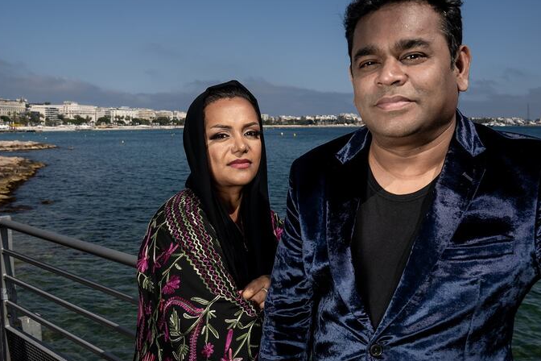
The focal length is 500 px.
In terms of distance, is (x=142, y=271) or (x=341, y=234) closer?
(x=341, y=234)

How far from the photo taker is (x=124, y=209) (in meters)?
23.5

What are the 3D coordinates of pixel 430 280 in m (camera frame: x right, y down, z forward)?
(0.40, 0.25, 1.26)

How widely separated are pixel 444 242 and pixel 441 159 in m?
0.26

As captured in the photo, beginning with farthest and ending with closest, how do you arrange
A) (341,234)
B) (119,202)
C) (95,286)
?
(119,202) → (95,286) → (341,234)

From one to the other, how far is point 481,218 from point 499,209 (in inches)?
1.9

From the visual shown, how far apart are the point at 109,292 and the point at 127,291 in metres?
9.29

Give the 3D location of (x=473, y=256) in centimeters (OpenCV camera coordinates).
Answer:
(49, 19, 123)

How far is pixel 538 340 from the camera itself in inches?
366

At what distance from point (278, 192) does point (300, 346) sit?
91.1 feet

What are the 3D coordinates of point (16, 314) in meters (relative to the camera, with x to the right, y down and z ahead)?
(-1.73, 0.91, 3.37)

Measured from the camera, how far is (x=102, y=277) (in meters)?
11.8

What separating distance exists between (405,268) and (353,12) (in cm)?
74

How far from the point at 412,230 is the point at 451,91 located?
386 mm

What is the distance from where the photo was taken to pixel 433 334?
1.26m

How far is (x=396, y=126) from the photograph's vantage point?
134 centimetres

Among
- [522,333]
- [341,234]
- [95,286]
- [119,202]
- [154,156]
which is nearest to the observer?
[341,234]

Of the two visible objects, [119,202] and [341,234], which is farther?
[119,202]

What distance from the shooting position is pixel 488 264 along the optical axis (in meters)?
1.21

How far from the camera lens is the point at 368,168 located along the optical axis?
1.51 meters

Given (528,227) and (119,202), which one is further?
(119,202)

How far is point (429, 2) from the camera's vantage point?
135cm

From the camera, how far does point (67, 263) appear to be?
43.0 feet
